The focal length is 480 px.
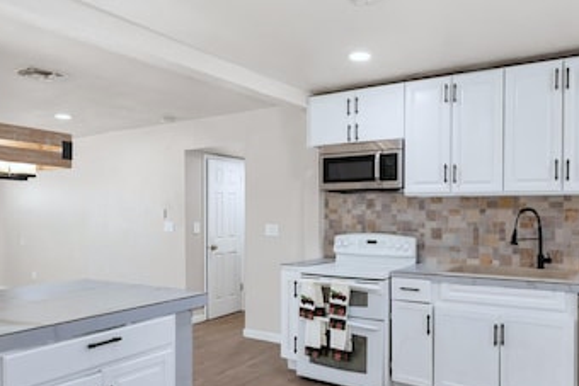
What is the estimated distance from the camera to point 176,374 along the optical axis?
239 centimetres

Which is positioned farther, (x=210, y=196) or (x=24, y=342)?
(x=210, y=196)

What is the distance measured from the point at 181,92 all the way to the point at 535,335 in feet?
11.4

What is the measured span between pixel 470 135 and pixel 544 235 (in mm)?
916

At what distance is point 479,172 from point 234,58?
194 centimetres

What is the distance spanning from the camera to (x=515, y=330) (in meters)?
2.84

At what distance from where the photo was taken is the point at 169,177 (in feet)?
19.6

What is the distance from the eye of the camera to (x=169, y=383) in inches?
91.3

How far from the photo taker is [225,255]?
6294 mm

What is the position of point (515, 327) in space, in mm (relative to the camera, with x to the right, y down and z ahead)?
(1438, 857, 2842)

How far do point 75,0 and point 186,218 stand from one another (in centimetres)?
335

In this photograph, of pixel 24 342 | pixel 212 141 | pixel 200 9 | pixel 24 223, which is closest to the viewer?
pixel 24 342

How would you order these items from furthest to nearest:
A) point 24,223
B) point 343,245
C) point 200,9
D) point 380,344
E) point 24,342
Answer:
point 24,223 → point 343,245 → point 380,344 → point 200,9 → point 24,342

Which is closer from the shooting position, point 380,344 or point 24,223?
point 380,344

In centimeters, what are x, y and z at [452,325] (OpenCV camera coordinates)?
(111, 91, 309)

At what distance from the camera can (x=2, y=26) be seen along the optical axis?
301cm

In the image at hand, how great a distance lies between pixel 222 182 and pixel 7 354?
4.59 m

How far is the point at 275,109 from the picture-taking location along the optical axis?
4966mm

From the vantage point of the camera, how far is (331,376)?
3.57 metres

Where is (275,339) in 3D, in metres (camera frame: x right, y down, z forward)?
(-0.13, 1.50, 4.80)

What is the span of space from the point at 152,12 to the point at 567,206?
2977 millimetres

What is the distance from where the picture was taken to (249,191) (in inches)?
200

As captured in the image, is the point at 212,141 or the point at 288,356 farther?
the point at 212,141
